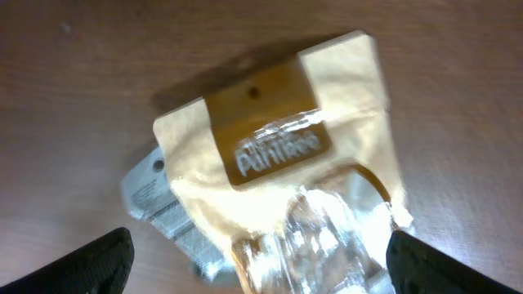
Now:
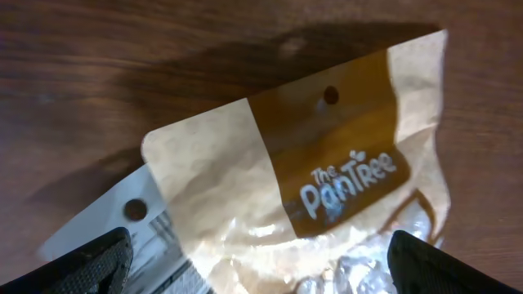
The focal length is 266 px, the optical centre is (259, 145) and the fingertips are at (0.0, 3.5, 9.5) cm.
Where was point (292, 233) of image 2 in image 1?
[227, 183]
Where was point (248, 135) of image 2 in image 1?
[203, 119]
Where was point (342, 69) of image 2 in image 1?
[263, 75]
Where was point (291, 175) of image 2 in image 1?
[227, 144]
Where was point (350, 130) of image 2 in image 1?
[273, 117]
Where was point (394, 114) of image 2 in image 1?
[311, 104]
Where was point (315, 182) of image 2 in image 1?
[248, 152]
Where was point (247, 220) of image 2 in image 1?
[200, 171]
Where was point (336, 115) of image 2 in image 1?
[259, 106]
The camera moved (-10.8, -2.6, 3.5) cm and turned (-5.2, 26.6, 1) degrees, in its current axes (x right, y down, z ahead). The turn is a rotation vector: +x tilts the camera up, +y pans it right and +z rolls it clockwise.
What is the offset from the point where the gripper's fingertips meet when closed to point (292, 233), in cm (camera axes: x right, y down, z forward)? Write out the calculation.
Same point in image 1: (227, 183)
Lens distortion: small
Without the rotation = (227, 183) rotated by (5.2, -26.6, -1) degrees = (85, 165)
Disparity in x = 85 − 292 = -207 px
Pixels from centre = 85 − 259 = -174 px
Depth = (focal length × move right − pixels from centre × move ahead) / disparity = (266 × (-10.8) − (-174) × 3.5) / (-207) = (-2872.8 − (-609)) / (-207) = -2263.8 / (-207) = 10.9 cm
Right of the camera = (x − centre x) × depth / focal length = (292 − 259) × 10.9 / 266 = 1.4 cm
Down from the camera = (y − centre y) × depth / focal length = (233 − 145) × 10.9 / 266 = 3.6 cm
Offset = (right, down, depth) − fingertips = (1.4, 3.6, 10.9) − (0.0, 3.5, 9.5) = (1.4, 0.1, 1.4) cm
Would closing now pinch that exact spot? maybe
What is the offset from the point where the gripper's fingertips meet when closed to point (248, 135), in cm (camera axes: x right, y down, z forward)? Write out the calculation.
Same point in image 1: (203, 119)
Lens distortion: small
Without the rotation = (203, 119) rotated by (5.2, -26.6, -1) degrees = (44, 87)
Disparity in x = 44 − 248 = -204 px
Pixels from centre = 44 − 259 = -215 px
Depth = (focal length × move right − pixels from centre × move ahead) / disparity = (266 × (-10.8) − (-215) × 3.5) / (-204) = (-2872.8 − (-752.5)) / (-204) = -2120.3 / (-204) = 10.4 cm
Right of the camera = (x − centre x) × depth / focal length = (248 − 259) × 10.4 / 266 = -0.4 cm
Down from the camera = (y − centre y) × depth / focal length = (135 − 145) × 10.4 / 266 = -0.4 cm
Offset = (right, down, depth) − fingertips = (-0.4, -0.4, 10.4) − (0.0, 3.5, 9.5) = (-0.4, -3.9, 0.9) cm
Would closing now pinch that exact spot? no
